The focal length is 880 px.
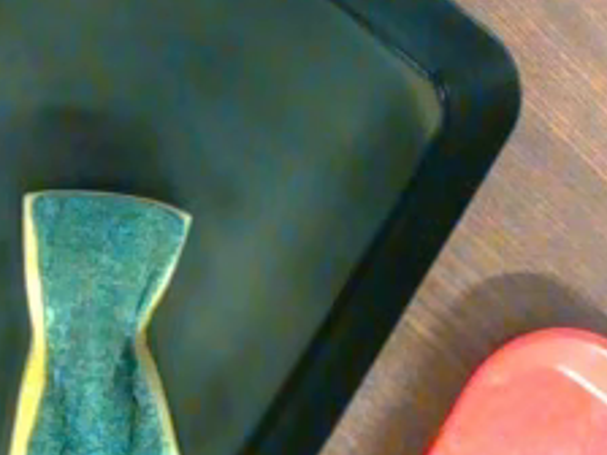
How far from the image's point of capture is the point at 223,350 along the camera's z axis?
0.31 m

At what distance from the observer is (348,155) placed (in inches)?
13.16

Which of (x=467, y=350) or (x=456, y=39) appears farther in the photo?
(x=467, y=350)

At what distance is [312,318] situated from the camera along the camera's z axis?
0.33 metres

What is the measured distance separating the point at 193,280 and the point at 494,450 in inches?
5.39

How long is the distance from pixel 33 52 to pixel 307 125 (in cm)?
10.2

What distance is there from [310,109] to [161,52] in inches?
2.34

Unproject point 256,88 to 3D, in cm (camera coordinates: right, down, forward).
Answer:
(-1.8, -5.2, 32.3)

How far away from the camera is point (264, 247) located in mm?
321

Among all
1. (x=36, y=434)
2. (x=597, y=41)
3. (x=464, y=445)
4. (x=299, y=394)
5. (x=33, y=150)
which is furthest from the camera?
(x=597, y=41)

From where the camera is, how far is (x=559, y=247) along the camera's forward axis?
36.8 centimetres

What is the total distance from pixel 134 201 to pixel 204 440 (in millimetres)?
91

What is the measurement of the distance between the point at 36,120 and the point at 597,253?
0.23m

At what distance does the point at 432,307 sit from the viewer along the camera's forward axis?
1.137ft

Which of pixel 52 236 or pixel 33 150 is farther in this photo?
pixel 33 150

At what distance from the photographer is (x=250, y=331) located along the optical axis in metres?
0.32

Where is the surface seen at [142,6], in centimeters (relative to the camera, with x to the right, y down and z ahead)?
(-5.8, -7.9, 31.0)

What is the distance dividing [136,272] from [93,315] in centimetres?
1.9

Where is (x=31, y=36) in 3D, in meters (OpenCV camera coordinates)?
(-0.094, -0.066, 0.296)

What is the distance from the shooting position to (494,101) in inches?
12.61

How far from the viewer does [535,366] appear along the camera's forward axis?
0.36 m

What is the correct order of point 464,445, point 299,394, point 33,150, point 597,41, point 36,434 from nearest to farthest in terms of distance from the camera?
1. point 36,434
2. point 33,150
3. point 299,394
4. point 464,445
5. point 597,41

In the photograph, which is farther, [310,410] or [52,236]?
[310,410]
